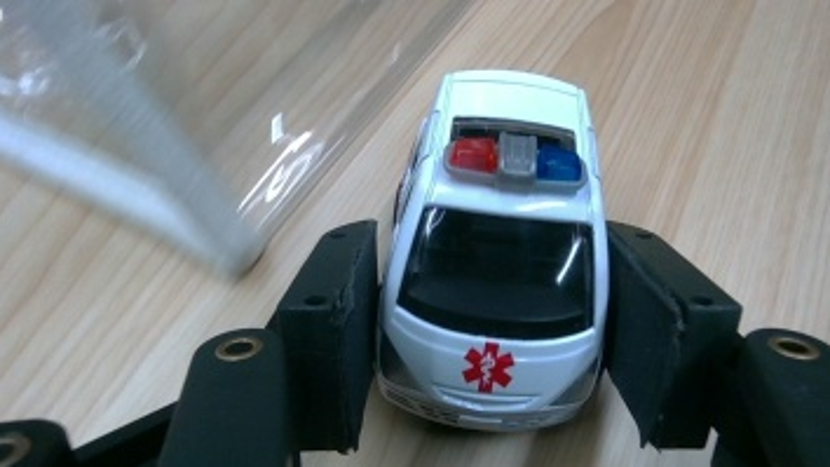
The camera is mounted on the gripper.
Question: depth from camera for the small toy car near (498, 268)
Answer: 9 cm

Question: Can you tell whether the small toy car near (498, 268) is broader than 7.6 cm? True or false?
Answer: false

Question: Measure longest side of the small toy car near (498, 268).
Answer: 7 cm

